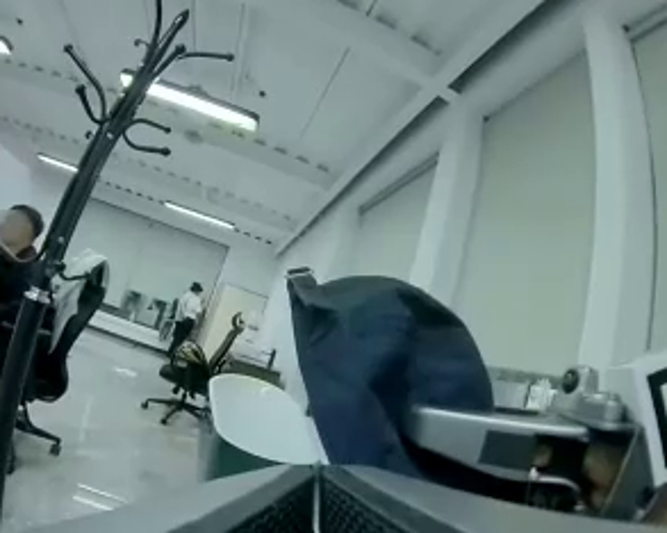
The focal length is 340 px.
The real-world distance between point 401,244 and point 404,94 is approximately 113 cm.
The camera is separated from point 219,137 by 348 cm.
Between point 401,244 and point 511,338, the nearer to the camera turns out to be point 511,338.
